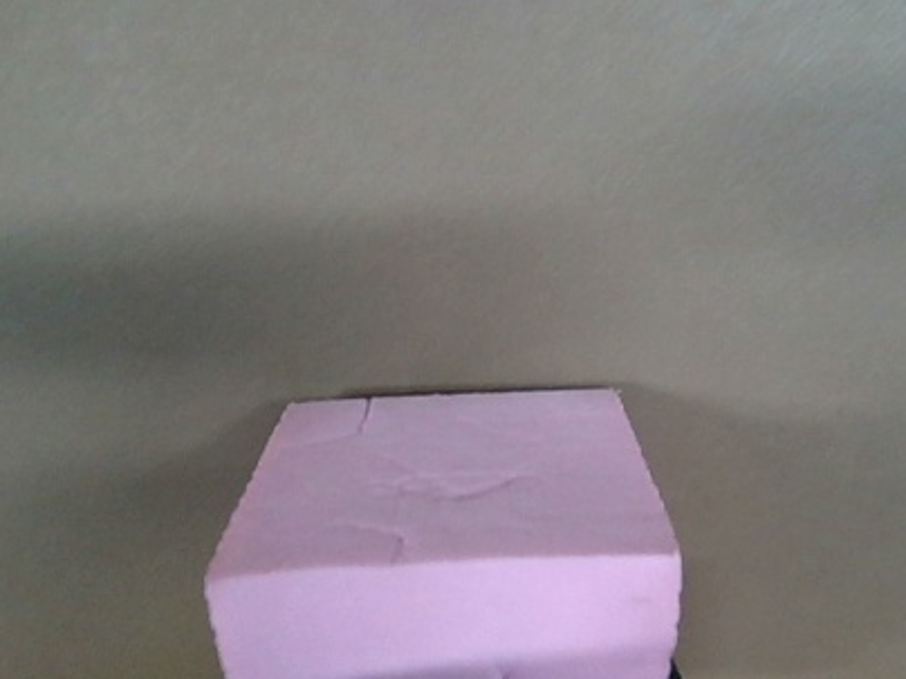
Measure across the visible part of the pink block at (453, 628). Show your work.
Physical size ≈ 6.1 cm
Endpoints: (216, 640), (675, 618)
Size in pixels = √((675 − 216)² + (640 − 618)²) = 460 px
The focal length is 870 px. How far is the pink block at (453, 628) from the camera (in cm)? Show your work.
Distance = focal length × physical size / size in pixels = 870 × 6.1 / 460 = 11.5 cm
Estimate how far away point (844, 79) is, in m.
0.160
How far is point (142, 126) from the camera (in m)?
0.167
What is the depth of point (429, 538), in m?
0.116
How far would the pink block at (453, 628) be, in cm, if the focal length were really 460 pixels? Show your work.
Distance = focal length × physical size / size in pixels = 460 × 6.1 / 460 = 6.1 cm
